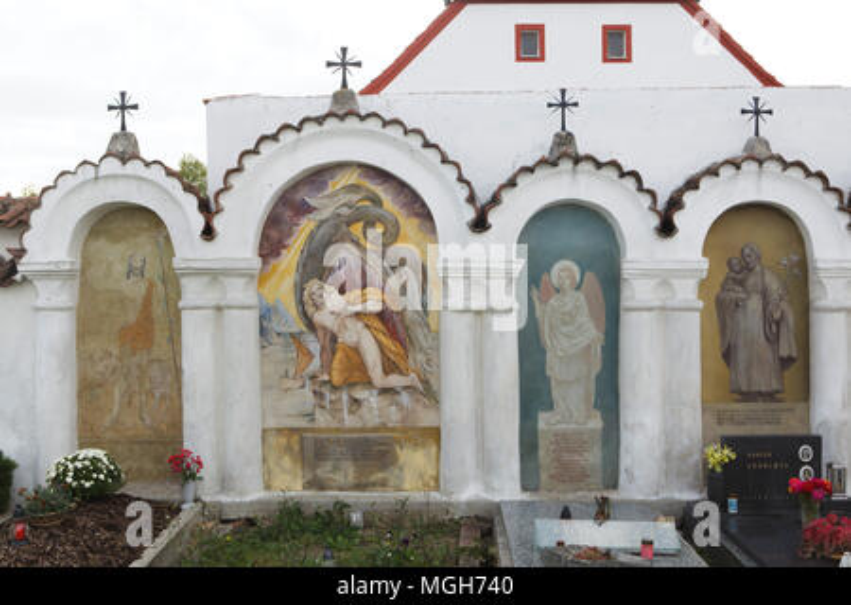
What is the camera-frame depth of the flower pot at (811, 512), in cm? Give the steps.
Opposite edges: (806, 497), (806, 526)
True size across the line of sight ≈ 35.9 cm
Size in the image = 526 - 497 = 29 px
Focal length ≈ 760 px
Depth = focal length * true size / size in the image = 760 * 35.9 / 29 = 940.8 cm
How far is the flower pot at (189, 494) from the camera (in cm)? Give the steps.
Opposite edges: (190, 480), (187, 508)
True size across the line of sight ≈ 39.8 cm
Size in the image = sqrt((190 - 187)^2 + (508 - 480)^2) = 28 px
Depth = focal length * true size / size in the image = 760 * 39.8 / 28 = 1080.3 cm
